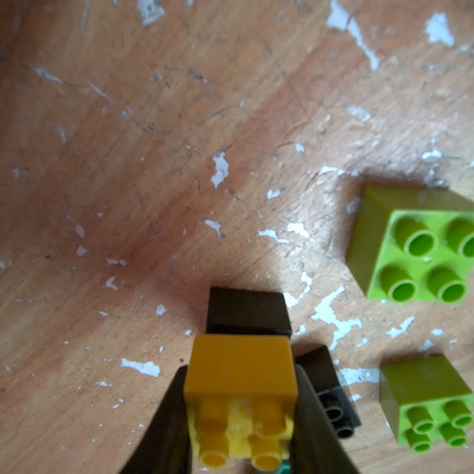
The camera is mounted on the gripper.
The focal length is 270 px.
In this image, the depth of the black brick at <246, 312> is roughly 10 cm.
Expressed in the hand's own frame, the displacement to the yellow brick at <241, 369> is 0 cm to the right, 2 cm up and 1 cm back.
